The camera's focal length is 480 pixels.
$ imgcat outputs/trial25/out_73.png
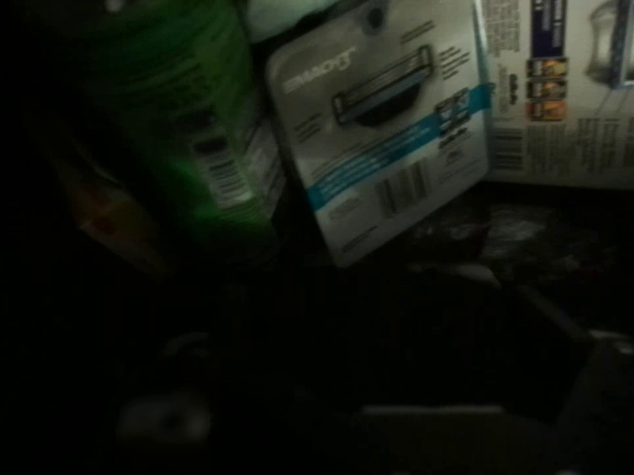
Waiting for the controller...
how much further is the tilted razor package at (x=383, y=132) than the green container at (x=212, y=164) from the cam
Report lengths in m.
0.031

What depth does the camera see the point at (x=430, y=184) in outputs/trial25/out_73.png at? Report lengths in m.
0.247

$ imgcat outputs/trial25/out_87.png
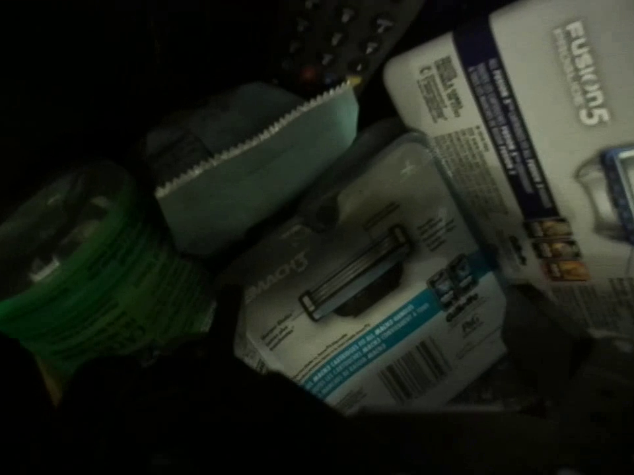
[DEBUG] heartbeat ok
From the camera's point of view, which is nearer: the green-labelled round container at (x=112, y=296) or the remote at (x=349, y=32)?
green-labelled round container

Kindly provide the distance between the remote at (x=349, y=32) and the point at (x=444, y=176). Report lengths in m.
0.064

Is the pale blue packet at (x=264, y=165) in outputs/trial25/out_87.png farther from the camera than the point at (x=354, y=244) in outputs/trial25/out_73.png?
No

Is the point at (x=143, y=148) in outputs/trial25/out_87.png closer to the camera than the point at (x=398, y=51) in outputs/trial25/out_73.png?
Yes

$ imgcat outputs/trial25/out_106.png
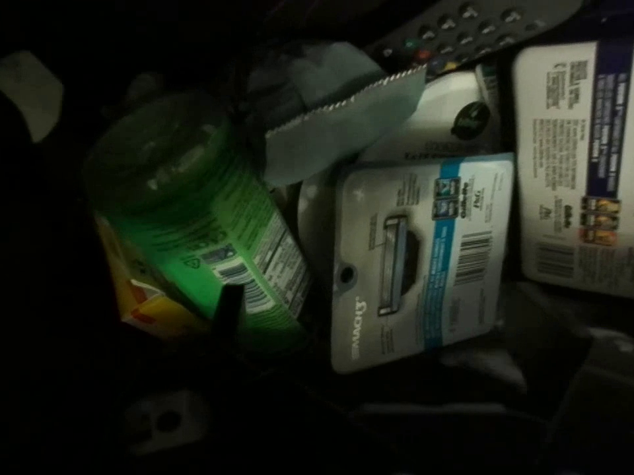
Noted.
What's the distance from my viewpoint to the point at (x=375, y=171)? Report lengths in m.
0.229

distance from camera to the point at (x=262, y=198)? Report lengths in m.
0.223

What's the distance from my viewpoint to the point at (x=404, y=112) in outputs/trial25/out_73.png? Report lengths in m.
0.221

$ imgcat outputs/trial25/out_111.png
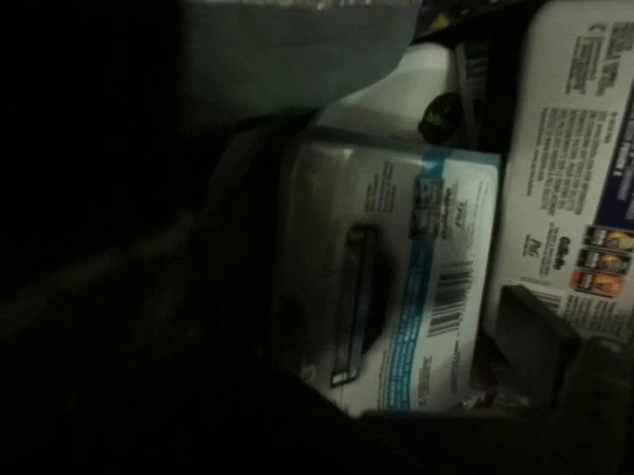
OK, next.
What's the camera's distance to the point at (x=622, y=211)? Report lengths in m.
0.176

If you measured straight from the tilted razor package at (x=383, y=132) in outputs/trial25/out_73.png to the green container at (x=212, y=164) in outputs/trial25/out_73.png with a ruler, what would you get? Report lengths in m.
0.080

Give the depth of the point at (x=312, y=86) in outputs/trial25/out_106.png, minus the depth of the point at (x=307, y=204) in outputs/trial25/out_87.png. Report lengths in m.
0.037

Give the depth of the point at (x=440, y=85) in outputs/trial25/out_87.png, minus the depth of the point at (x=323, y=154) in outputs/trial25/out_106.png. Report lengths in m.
-0.049

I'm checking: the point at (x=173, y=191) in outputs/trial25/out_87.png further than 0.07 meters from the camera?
Yes

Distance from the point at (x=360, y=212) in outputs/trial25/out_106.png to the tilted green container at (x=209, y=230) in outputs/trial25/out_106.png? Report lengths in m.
0.073

